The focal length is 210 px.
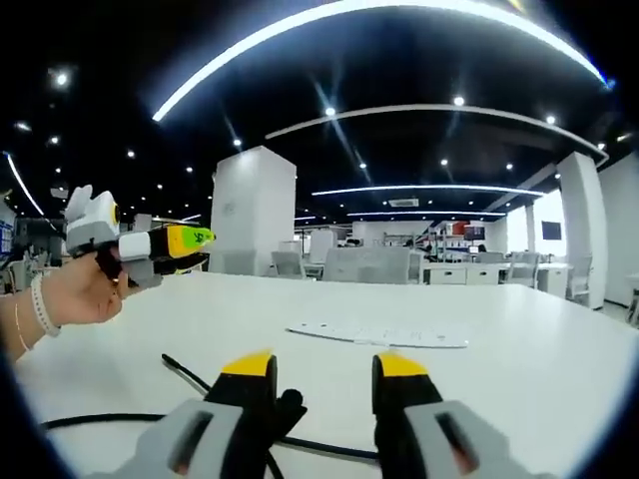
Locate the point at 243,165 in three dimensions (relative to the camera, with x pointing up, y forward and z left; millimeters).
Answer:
(1369, 2834, 1205)

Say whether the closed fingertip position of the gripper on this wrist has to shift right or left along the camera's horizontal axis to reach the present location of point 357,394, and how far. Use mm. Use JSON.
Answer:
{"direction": "right", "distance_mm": 22}

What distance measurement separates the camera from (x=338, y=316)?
1.387 feet

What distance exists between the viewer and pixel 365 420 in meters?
0.126

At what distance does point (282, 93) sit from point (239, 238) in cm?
209.9

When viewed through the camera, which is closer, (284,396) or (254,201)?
(284,396)

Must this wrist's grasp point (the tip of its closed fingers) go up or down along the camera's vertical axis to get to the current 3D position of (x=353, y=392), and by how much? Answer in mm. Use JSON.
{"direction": "down", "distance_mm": 76}

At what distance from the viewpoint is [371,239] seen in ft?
17.068

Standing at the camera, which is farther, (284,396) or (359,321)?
(359,321)

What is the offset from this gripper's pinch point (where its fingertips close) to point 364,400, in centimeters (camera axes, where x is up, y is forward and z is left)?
(-7.6, 2.6, -2.7)

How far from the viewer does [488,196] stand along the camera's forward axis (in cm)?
429.8

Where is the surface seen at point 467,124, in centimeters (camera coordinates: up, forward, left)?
(201.0, 216.9, -223.4)

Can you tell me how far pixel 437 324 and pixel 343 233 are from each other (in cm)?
504.4

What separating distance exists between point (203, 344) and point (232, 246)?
2873mm

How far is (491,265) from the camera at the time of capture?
70.95 inches

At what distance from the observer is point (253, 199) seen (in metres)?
2.756

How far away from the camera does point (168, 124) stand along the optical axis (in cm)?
209.8

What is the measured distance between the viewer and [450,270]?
182.3 centimetres

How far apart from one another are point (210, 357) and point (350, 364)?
17.7 cm

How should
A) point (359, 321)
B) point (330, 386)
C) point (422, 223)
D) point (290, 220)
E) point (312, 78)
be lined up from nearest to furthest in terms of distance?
point (330, 386)
point (359, 321)
point (312, 78)
point (290, 220)
point (422, 223)

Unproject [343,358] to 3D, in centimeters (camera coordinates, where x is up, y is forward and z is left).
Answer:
(-13.2, 24.2, -2.7)

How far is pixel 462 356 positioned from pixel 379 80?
9.120 feet

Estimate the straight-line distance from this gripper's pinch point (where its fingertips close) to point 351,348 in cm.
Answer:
16.6

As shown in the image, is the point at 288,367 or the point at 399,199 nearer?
the point at 288,367

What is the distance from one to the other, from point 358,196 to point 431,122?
2878mm

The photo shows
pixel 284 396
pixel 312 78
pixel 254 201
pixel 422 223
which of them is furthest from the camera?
pixel 422 223

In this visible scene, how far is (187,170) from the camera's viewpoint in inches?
133.18
